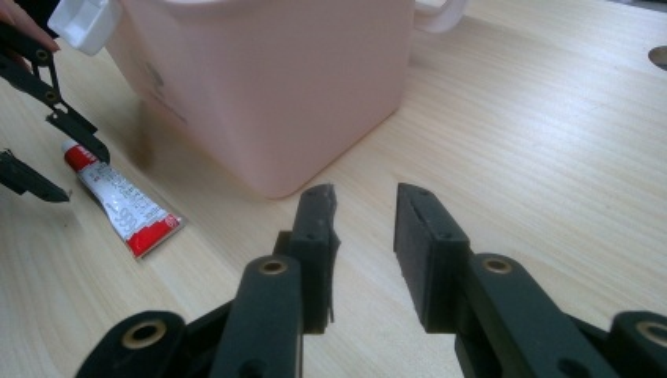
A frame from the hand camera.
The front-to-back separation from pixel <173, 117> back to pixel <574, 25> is 0.08 metres.
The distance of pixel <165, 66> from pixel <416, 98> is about 0.18 metres.
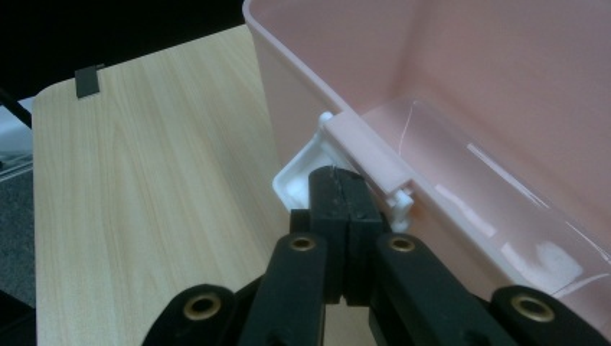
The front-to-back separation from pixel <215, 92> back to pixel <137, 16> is 0.14 metres.
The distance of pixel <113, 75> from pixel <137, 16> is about 0.18 metres.
